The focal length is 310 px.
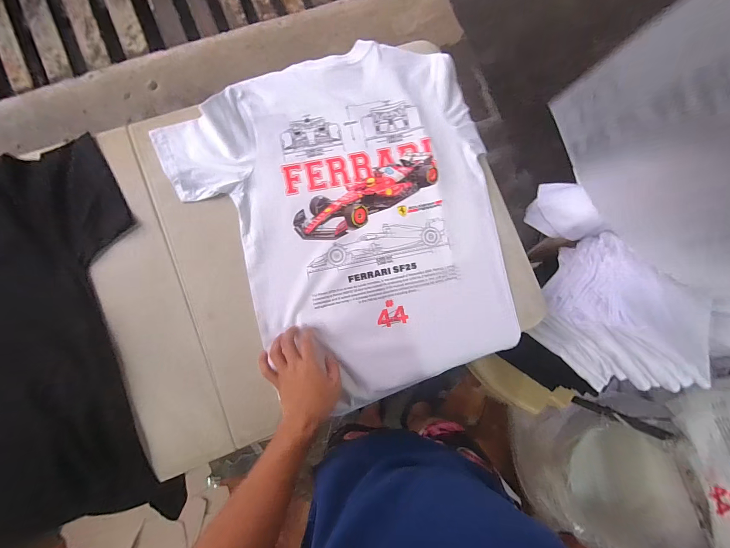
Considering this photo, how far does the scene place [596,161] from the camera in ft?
1.86

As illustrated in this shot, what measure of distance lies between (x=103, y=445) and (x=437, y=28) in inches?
75.17

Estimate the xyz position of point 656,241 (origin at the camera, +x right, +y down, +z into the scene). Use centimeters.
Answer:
(50.3, -5.5, 54.3)

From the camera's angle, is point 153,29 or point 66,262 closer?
point 66,262

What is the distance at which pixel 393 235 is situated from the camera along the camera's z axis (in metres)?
0.58

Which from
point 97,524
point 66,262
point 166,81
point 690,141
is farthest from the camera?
point 166,81

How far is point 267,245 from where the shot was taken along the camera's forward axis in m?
0.56

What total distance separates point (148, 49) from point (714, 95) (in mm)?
1927

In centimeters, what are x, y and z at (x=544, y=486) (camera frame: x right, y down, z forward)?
(61.3, 72.4, 107.3)

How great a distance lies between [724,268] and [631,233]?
12.9cm

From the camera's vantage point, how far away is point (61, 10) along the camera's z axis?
141.8 cm

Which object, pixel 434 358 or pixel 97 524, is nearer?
pixel 434 358

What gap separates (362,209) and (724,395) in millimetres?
814

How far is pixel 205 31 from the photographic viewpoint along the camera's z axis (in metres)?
1.45

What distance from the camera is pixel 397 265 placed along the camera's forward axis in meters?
0.58

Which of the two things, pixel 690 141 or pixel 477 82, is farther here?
pixel 477 82

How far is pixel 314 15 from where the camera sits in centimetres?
144.3

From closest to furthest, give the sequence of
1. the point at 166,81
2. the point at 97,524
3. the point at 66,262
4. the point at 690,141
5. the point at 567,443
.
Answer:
the point at 690,141 → the point at 66,262 → the point at 567,443 → the point at 97,524 → the point at 166,81

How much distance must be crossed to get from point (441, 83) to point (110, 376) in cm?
79.3

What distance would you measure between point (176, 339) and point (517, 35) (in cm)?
201.9

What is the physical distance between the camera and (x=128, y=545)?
1.19 metres

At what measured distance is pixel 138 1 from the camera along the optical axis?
145.7 cm

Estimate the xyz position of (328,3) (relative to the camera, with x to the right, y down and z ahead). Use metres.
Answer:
(-0.176, -1.288, 1.499)
